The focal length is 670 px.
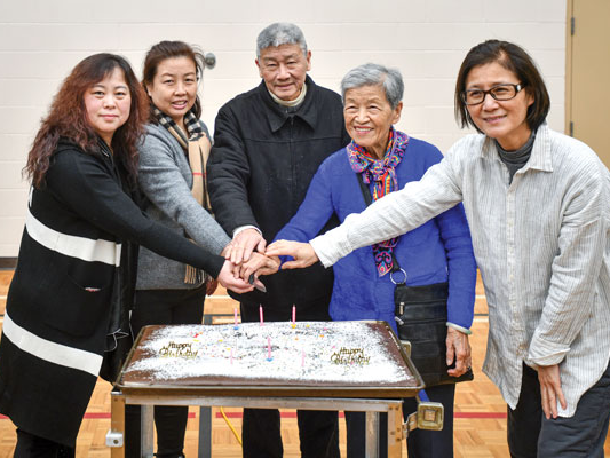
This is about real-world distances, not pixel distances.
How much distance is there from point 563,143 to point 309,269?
0.91 metres

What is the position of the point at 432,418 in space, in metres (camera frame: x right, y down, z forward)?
(0.28, 0.42, 1.48)

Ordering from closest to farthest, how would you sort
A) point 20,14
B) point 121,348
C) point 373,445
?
1. point 373,445
2. point 121,348
3. point 20,14

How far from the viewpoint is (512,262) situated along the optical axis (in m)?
1.59

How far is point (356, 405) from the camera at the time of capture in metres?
1.42

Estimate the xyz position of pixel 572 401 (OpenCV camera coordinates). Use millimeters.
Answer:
(611, 393, 1522)

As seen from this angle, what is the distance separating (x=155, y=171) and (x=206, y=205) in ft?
0.80

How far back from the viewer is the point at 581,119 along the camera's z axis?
5658mm

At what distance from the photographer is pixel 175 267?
214cm

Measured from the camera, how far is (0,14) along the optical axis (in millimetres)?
5531

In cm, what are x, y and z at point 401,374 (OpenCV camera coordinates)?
(21, 32, 145)

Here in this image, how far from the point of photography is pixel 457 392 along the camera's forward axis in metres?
3.23

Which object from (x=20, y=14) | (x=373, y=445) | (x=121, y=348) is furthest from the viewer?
(x=20, y=14)

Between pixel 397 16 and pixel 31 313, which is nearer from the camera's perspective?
pixel 31 313

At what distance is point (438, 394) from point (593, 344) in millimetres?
474

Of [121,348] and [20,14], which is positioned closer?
[121,348]

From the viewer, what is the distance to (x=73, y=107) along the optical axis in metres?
1.78

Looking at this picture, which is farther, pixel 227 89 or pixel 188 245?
pixel 227 89

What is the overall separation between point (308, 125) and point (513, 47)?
0.77 m

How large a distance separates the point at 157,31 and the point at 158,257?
3.91 metres

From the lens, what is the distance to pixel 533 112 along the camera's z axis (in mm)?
1524

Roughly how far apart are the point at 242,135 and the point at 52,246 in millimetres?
700

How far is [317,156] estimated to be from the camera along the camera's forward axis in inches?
83.4
